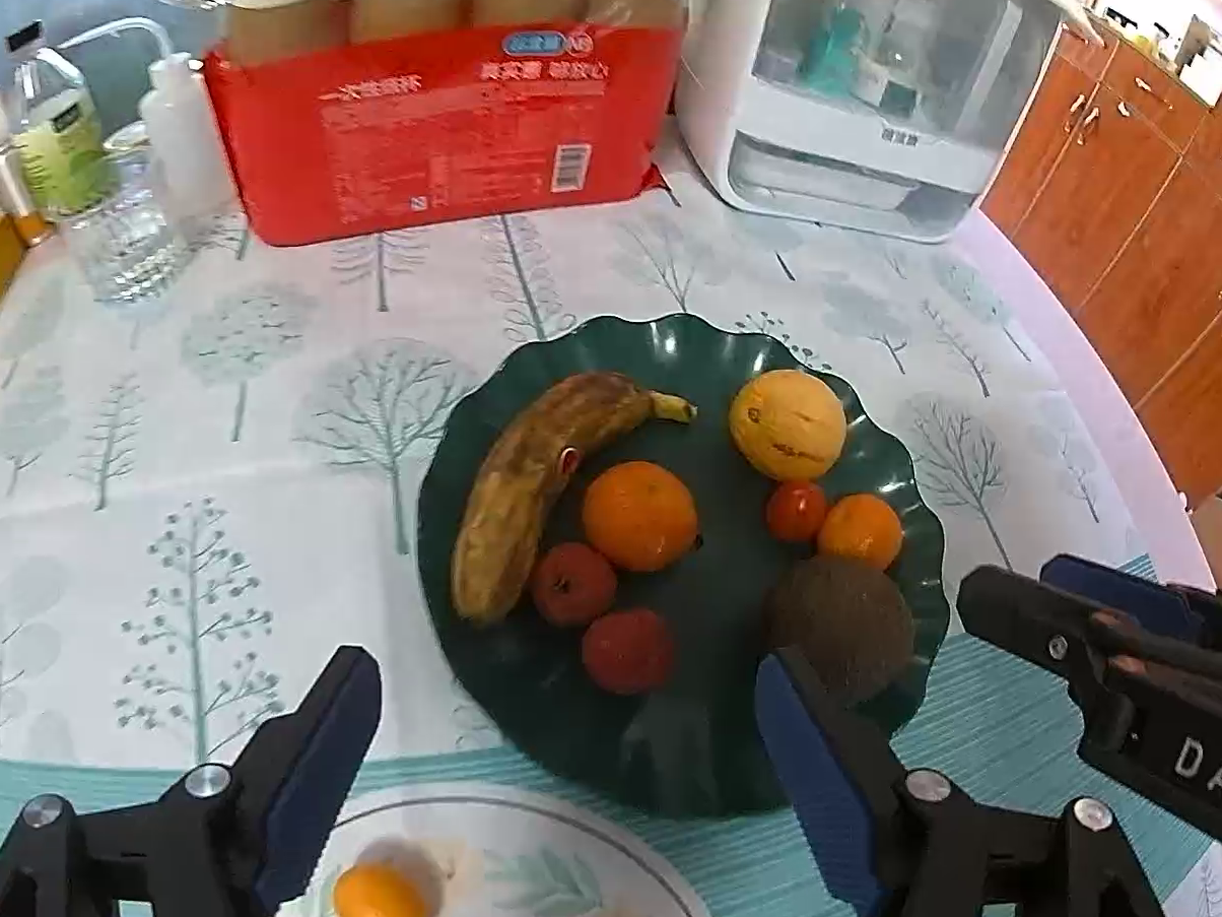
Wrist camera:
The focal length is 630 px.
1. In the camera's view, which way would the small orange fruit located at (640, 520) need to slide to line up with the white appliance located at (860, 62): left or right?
Right.
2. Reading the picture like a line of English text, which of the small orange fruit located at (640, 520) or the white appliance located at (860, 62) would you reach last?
The white appliance.
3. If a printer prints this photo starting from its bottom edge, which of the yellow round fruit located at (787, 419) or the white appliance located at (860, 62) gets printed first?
The yellow round fruit.
